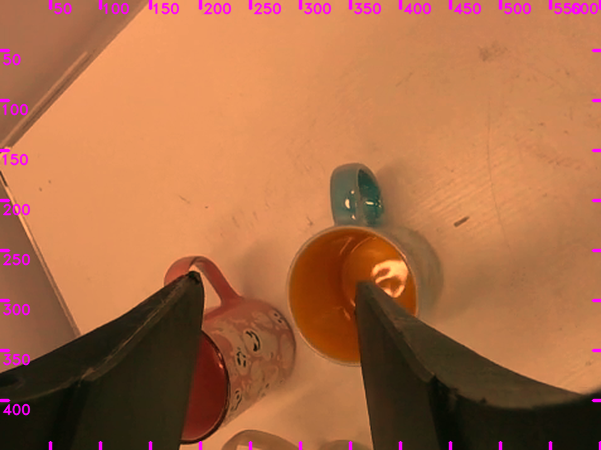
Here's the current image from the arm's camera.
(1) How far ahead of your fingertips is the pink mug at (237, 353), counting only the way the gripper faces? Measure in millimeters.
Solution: approx. 72 millimetres
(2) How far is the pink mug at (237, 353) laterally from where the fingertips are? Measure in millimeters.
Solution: left 34 millimetres
